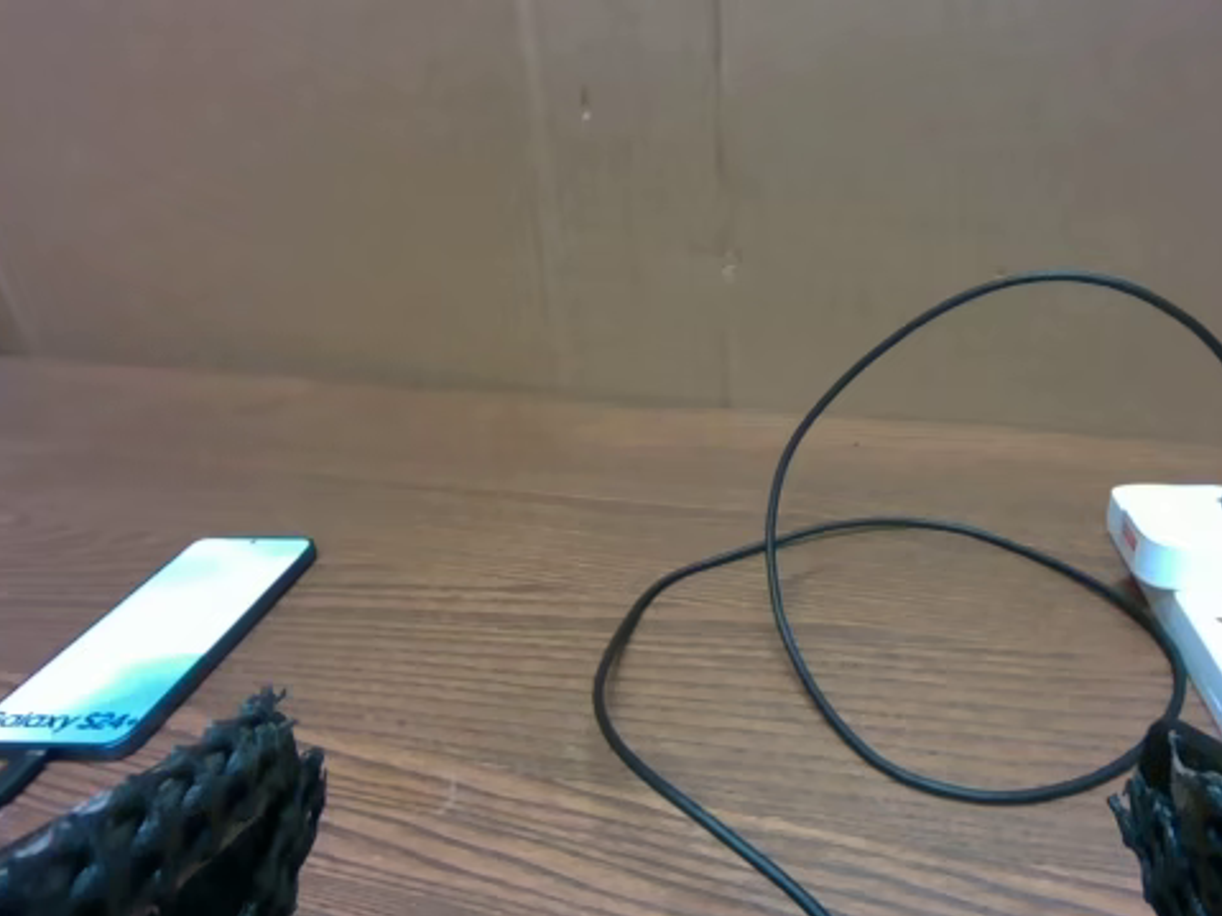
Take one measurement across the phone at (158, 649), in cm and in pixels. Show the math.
Physical span ≈ 15.9 cm
Endpoints: (38, 749), (296, 537)
Span in pixels = √((296 - 38)² + (749 - 537)²) = 334 px
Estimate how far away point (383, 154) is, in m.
0.635
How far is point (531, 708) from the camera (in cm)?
36.1
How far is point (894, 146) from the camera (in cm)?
54.0
